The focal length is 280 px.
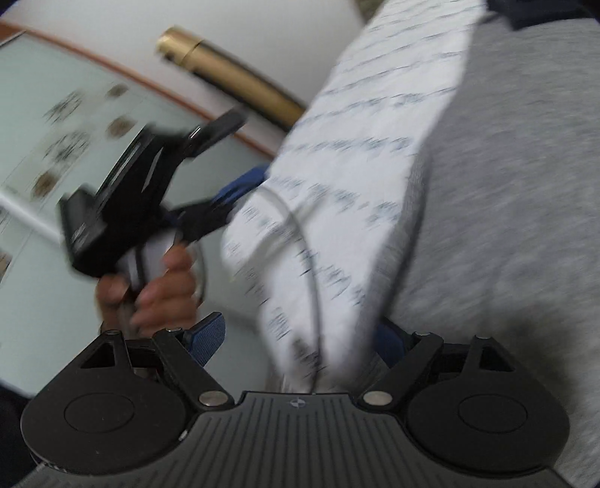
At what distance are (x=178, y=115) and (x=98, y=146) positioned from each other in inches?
15.54

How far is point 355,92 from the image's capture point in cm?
37.3

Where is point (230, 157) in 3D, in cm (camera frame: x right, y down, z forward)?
(-30.6, -42.4, 116.6)

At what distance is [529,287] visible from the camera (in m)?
0.103

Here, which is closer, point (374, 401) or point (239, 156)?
point (374, 401)

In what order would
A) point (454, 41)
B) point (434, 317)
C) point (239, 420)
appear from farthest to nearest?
point (454, 41)
point (434, 317)
point (239, 420)

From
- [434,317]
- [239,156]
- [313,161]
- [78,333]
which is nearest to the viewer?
[434,317]

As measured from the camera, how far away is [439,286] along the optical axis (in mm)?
150

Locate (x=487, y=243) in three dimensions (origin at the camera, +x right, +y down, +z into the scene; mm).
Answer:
(108, -5, 133)

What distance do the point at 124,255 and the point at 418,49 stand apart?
42.0 centimetres

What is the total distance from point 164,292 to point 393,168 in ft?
0.721

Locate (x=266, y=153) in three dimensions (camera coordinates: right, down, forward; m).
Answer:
(-0.162, -0.490, 1.302)

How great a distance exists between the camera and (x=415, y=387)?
0.064 metres

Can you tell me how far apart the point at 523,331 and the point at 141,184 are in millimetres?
243

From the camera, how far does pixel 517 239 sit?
0.117 meters

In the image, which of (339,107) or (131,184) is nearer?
(131,184)

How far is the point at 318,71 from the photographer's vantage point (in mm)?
877

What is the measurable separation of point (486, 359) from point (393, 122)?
25.7 cm

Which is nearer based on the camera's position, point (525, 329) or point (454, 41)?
point (525, 329)

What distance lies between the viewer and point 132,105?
0.910 meters

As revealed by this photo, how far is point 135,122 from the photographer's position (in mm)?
908

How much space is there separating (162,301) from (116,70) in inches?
52.59

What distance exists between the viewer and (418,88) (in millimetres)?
243
